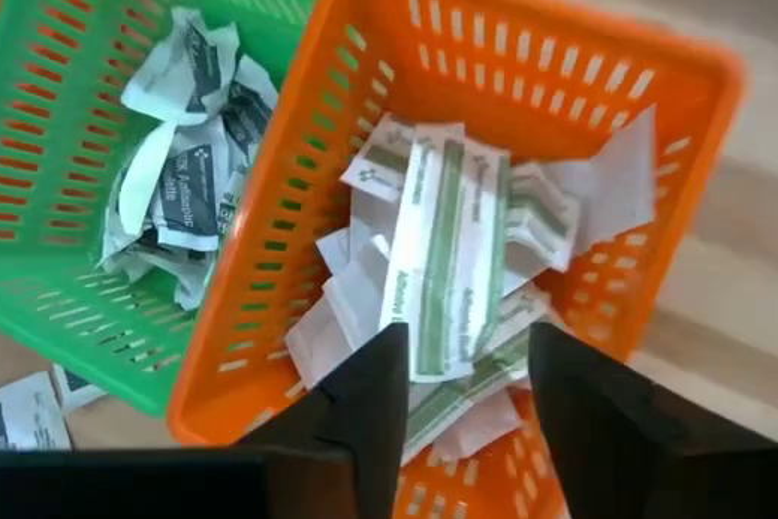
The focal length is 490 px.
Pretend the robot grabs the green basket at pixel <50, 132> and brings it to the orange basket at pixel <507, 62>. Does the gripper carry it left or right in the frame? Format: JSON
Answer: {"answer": "right"}
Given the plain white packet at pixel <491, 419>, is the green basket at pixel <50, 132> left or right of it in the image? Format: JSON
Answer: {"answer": "left"}
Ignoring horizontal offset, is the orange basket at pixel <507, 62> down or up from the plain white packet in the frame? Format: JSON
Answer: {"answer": "up"}
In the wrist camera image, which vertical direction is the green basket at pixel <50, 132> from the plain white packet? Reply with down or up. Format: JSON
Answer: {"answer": "up"}
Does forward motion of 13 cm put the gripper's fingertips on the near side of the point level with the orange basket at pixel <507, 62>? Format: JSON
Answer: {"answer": false}
